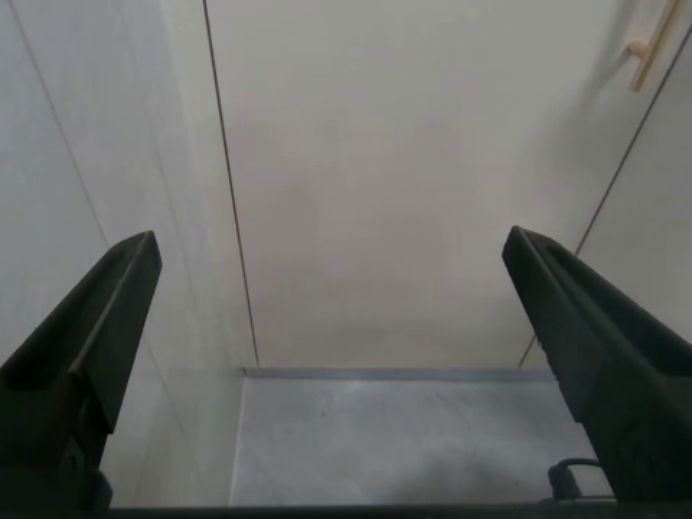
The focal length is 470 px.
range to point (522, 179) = 0.486 m.
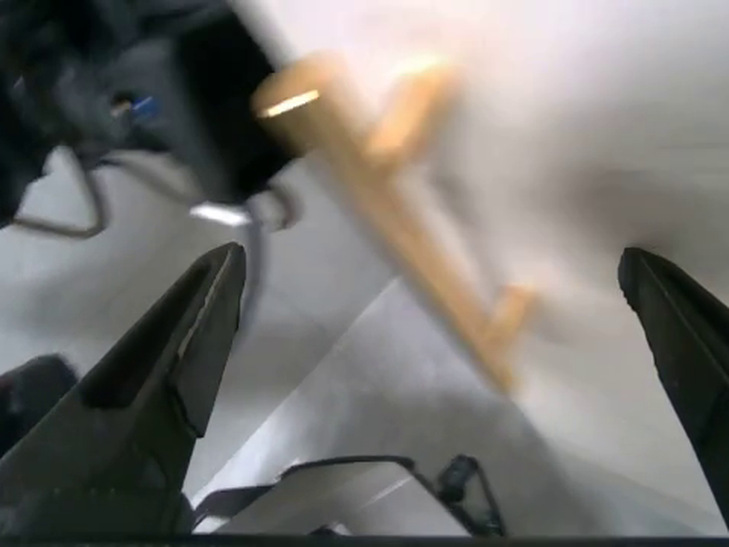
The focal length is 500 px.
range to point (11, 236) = 0.545 m.
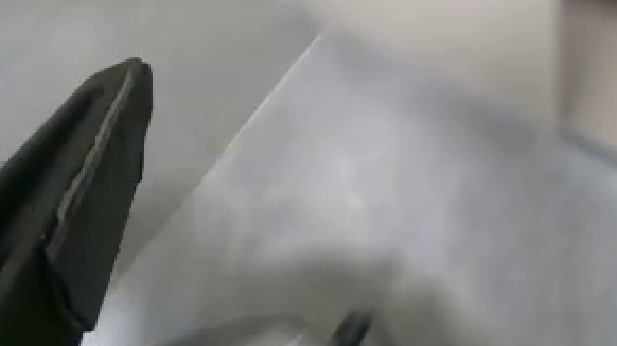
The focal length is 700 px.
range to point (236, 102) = 1.011 m.
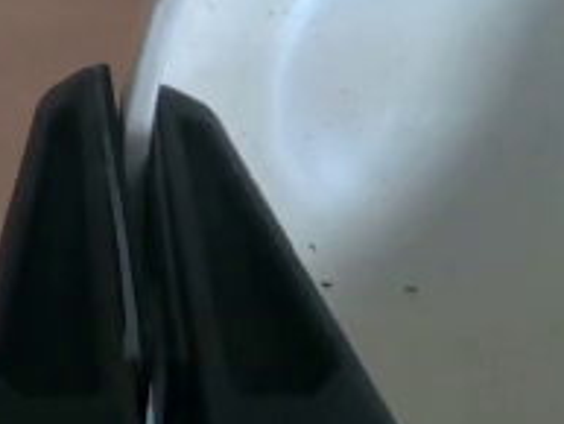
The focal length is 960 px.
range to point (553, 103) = 0.184 m.
